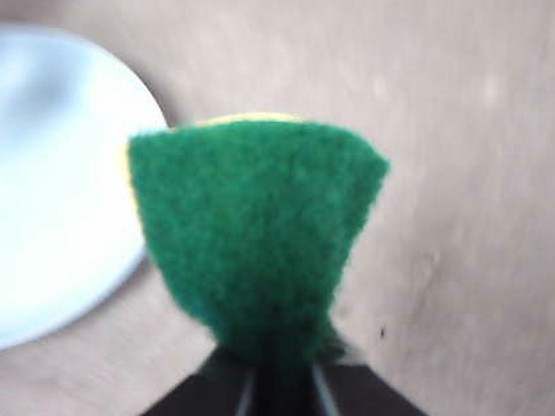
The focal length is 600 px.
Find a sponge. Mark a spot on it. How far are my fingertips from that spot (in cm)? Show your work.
Where the fingertips would meet: pixel (280, 321), depth ~ 13.4 cm
Sponge: pixel (253, 207), depth ~ 10.8 cm
Forward = object depth - fingertip depth = 10.8 - 13.4 = -2.6 cm
Right of the fingertips ~ -0.5 cm
Down from the fingertips ~ -2.6 cm
Distance = sqrt(forward**2 + right**2 + down**2) = sqrt((-2.6)**2 + (-0.5)**2 + (-2.6)**2) = 3.7 cm
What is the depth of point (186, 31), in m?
0.408
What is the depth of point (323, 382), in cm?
9.5
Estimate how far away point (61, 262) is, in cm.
32.9
